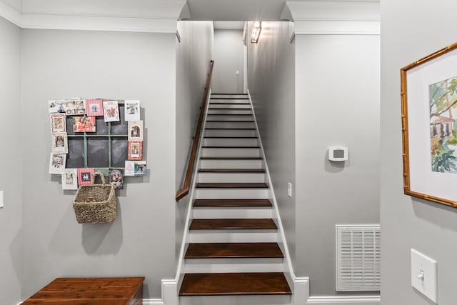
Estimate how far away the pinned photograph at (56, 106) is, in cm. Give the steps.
Edges: (48, 106), (63, 106)
Actual size: about 12.1 cm
Size in pixels = 63 - 48 = 15 px
Focal length: about 290 px
Depth = focal length * actual size / size in pixels = 290 * 12.1 / 15 = 233.9 cm
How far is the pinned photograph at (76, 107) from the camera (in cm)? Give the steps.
Edges: (63, 107), (86, 107)
Actual size: about 17.3 cm
Size in pixels = 86 - 63 = 23 px
Depth = focal length * actual size / size in pixels = 290 * 17.3 / 23 = 218.1 cm
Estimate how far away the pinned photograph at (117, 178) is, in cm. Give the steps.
Edges: (116, 168), (116, 189)
Actual size: about 15.8 cm
Size in pixels = 189 - 168 = 21 px
Depth = focal length * actual size / size in pixels = 290 * 15.8 / 21 = 218.2 cm
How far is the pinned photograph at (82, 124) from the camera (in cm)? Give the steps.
Edges: (73, 124), (95, 124)
Actual size: about 17.6 cm
Size in pixels = 95 - 73 = 22 px
Depth = focal length * actual size / size in pixels = 290 * 17.6 / 22 = 232.0 cm
